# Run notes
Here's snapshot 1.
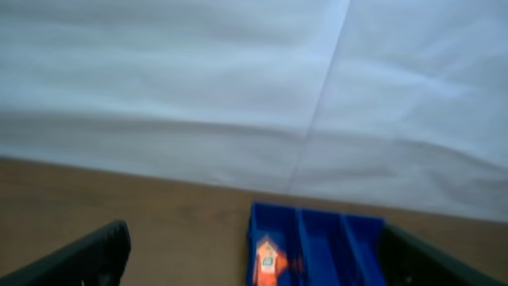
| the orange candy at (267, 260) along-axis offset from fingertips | 26 cm. |
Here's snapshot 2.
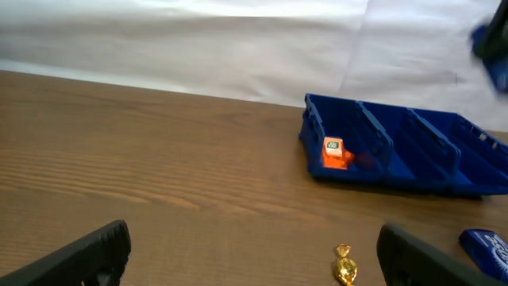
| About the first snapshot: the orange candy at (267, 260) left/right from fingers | 2 cm right. |
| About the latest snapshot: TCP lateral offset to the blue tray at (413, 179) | 23 cm right. |
